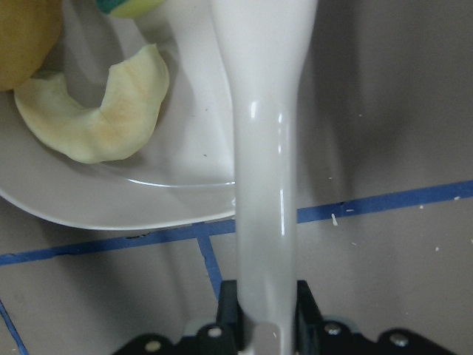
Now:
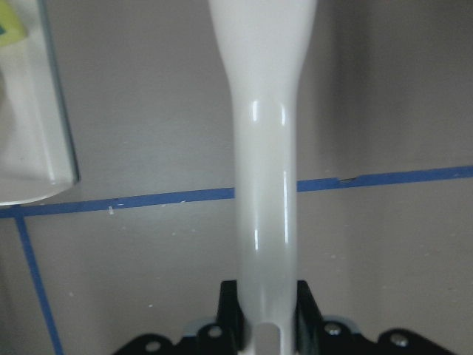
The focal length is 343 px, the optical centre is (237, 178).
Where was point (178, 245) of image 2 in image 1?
[442, 266]
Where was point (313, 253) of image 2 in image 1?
out of view
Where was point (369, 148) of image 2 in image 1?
out of view
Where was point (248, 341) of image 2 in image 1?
moved
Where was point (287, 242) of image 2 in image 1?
moved
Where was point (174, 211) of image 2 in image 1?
[439, 215]
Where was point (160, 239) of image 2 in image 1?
[411, 257]
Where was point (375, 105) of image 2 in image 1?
out of view
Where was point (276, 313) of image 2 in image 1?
moved
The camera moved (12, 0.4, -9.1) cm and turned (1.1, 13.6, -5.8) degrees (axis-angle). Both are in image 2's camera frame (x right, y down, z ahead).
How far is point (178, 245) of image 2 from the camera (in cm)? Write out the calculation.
Match in image 1: (442, 266)
Lens distortion: small
Corrected for the turn = (442, 266) rotated by (-1.1, -13.6, 5.8) degrees = (336, 279)
Disparity in x = 336 − 178 = 158 px
Pixels from centre = 336 − 237 = 99 px
Depth = (focal length × move right − pixels from centre × move ahead) ÷ disparity = (343 × 12 − 99 × (-9.1)) ÷ 158 = (4116 − (-900.9)) ÷ 158 = 5016.9 ÷ 158 = 31.8 cm
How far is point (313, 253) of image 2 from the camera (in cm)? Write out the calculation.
Match in image 1: out of view, so can't triangulate
Depth by eye ≈ 30.8 cm
